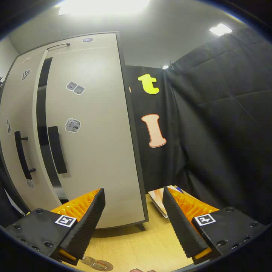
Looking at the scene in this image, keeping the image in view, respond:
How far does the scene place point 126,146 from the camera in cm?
36.0

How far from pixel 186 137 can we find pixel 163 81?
0.71m

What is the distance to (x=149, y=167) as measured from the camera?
0.95 m

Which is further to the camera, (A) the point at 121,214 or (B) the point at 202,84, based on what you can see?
(B) the point at 202,84

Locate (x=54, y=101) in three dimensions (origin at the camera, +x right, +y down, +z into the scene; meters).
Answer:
(-0.236, -0.114, 0.276)

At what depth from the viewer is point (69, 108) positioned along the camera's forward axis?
11.62 inches

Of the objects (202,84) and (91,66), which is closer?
(91,66)

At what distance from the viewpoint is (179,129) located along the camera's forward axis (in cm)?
107.0

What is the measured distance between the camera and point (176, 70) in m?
1.02

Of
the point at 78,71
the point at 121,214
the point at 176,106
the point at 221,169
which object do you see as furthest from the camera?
the point at 176,106

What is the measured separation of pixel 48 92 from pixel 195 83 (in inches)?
39.68

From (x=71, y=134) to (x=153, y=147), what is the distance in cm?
76.1

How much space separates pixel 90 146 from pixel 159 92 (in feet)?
3.36

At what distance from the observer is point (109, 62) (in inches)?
13.25

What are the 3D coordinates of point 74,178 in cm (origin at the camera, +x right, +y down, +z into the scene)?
(-18.2, 14.2, 30.3)

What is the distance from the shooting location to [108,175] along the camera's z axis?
34.0 centimetres

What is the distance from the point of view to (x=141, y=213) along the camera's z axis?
0.39 metres
